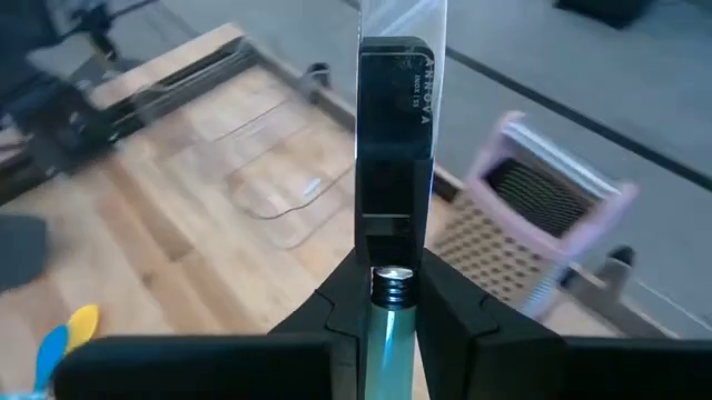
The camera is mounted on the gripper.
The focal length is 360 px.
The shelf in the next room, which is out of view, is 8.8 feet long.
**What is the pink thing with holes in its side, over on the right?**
A pink basket or grater-like container

**distance the spot near (391, 317) and point (415, 269)
Reply in plain English.**
The actual distance between the spot near (391, 317) and point (415, 269) is close to 0.013 m.

**Give me the range from the camera to the slim utensil near (392, 132). Reply in plain English.**
The distance between the camera and the slim utensil near (392, 132) comes out to 0.082 m.

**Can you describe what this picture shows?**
A dark gripper holds a tool with a black top and a teal lower part over a wooden table, with a pink perforated object on the right and blue and yellow utensils on the left.

**Find the real distance, not the image one, between the slim utensil near (392, 132) and point (447, 111). Reply in plain English.**
Between the slim utensil near (392, 132) and point (447, 111), the distance is 1.957 m.

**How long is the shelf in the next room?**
The shelf in the next room is 8.8 feet long.

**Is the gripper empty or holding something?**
The gripper is holding something.

